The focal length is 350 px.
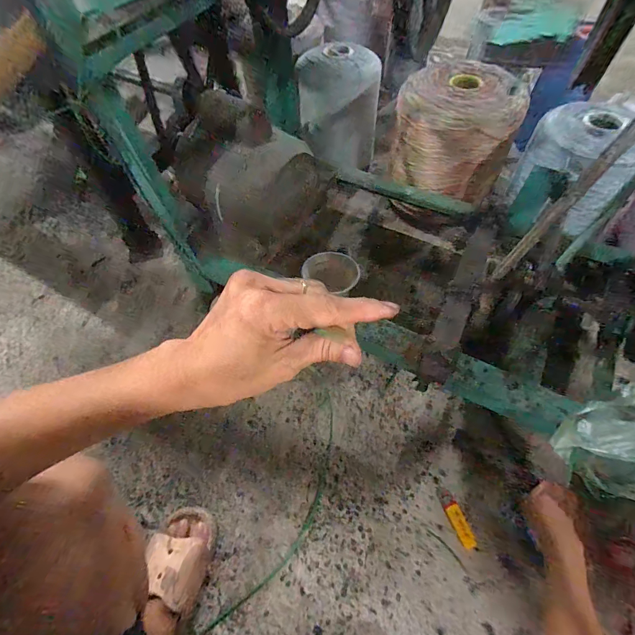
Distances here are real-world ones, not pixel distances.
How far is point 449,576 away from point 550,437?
0.268 m

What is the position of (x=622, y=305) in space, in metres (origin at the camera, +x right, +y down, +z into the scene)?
(0.497, -0.020, 0.566)

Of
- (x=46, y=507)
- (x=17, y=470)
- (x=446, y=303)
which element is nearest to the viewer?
(x=17, y=470)

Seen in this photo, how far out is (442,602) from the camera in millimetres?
526

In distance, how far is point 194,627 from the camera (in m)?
0.520

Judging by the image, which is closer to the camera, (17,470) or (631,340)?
(17,470)

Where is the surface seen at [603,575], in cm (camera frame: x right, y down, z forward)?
(42.6, 38.6, 52.0)

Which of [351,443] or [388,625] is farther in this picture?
[351,443]

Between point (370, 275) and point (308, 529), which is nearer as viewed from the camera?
point (308, 529)

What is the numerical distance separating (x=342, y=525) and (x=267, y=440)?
0.644ft

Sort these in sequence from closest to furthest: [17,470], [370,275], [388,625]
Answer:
[17,470] → [388,625] → [370,275]

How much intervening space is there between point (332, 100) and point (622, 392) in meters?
0.839

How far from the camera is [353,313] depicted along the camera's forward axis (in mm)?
192

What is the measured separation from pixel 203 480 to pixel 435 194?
30.10 inches

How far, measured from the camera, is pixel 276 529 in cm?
58.6

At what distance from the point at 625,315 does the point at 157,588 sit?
82.0cm

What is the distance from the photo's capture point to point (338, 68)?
32.47 inches

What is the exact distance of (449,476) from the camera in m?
0.607

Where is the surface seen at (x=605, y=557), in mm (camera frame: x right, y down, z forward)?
(435, 363, 526)

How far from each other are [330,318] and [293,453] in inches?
20.77

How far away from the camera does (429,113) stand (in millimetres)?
706

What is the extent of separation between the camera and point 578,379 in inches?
20.91

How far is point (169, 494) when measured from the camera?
62.4 cm
